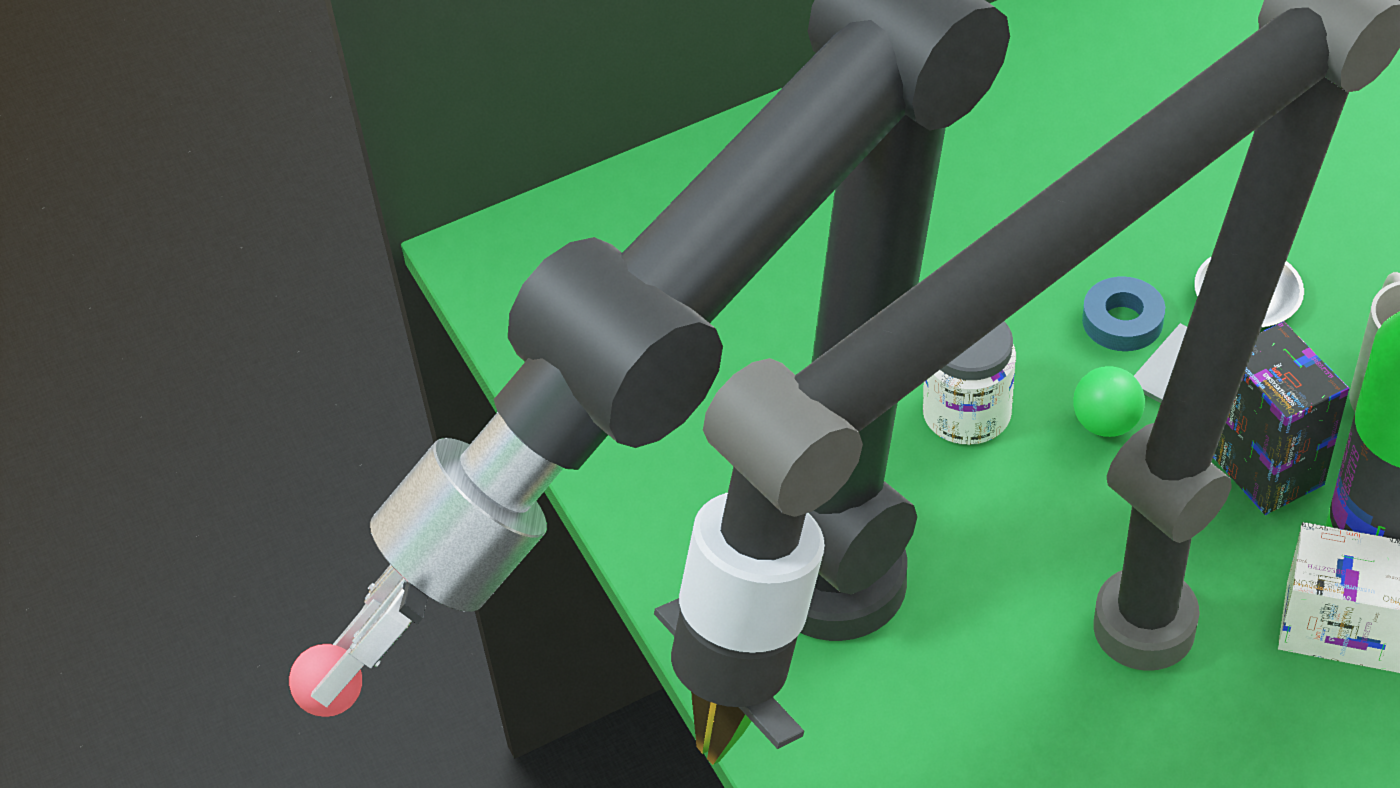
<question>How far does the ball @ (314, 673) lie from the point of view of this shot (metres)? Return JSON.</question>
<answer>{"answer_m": 1.31}</answer>
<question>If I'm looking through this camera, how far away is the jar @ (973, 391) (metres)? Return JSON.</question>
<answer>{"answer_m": 1.76}</answer>
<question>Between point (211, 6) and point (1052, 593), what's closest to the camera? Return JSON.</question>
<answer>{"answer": "point (1052, 593)"}</answer>
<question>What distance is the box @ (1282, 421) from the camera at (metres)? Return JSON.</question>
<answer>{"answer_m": 1.67}</answer>
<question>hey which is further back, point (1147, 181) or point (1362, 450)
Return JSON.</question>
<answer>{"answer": "point (1362, 450)"}</answer>
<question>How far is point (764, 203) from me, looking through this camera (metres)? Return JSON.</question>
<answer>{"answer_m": 1.28}</answer>
